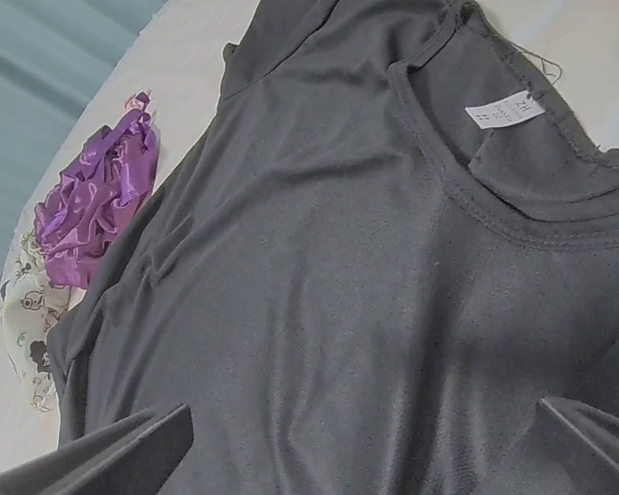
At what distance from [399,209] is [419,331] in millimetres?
62

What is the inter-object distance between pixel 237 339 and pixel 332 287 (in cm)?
8.1

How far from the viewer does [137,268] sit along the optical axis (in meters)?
0.371

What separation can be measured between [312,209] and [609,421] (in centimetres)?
19.0

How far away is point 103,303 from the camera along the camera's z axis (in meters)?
0.408

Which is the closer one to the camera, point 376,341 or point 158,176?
point 376,341

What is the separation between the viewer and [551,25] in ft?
0.512

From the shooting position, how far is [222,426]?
8.72 inches

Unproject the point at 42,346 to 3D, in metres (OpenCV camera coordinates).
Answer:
(-0.382, 0.144, 0.479)

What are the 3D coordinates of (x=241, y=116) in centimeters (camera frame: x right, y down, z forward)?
(-6.5, -12.0, 33.9)

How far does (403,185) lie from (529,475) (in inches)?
5.48

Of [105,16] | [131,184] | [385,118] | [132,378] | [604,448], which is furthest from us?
[105,16]

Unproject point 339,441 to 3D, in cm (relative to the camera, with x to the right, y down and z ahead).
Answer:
(1.2, 8.9, 16.4)

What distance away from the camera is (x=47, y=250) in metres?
0.509

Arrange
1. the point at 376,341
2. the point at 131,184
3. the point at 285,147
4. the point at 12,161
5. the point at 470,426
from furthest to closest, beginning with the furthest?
the point at 12,161, the point at 131,184, the point at 285,147, the point at 376,341, the point at 470,426

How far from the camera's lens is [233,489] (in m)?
0.198

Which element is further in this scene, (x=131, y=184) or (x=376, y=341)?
(x=131, y=184)

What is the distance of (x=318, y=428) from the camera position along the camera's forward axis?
175mm

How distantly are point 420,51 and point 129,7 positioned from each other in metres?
1.656

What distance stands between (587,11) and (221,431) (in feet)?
1.045

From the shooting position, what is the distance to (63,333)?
0.445 m

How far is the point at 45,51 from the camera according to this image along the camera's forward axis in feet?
4.504

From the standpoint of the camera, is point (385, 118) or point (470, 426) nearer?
point (470, 426)
